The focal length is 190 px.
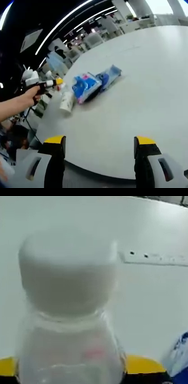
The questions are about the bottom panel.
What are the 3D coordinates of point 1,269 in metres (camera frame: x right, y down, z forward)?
(-0.167, -0.036, 0.313)

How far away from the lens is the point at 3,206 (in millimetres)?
559

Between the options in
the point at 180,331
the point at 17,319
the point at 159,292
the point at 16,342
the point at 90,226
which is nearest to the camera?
the point at 16,342

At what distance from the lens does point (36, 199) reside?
2.096 ft

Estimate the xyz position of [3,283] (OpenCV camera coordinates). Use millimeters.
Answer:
(-150, -9, 289)

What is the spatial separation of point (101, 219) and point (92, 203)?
0.16 metres

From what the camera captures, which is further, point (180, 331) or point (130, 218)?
point (130, 218)

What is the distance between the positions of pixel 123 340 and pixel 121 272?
5.97 inches

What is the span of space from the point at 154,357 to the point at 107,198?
734mm

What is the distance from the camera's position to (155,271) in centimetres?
38.1

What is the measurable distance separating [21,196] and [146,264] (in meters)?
0.58

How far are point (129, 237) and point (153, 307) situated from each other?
24.4cm

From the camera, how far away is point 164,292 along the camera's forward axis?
33.5 centimetres

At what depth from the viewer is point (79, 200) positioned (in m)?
0.68

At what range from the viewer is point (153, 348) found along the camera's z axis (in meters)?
0.24

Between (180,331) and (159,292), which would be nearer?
(180,331)

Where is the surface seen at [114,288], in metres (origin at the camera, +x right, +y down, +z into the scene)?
(0.035, -0.001, 0.321)

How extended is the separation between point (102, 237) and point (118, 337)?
28.4 cm

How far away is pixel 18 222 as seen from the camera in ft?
1.53

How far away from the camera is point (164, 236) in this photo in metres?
0.53

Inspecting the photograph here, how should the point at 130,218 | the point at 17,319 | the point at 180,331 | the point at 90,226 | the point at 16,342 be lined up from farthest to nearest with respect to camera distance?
the point at 130,218 → the point at 90,226 → the point at 180,331 → the point at 17,319 → the point at 16,342

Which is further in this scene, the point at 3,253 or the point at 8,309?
the point at 3,253

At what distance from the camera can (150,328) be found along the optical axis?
269 millimetres
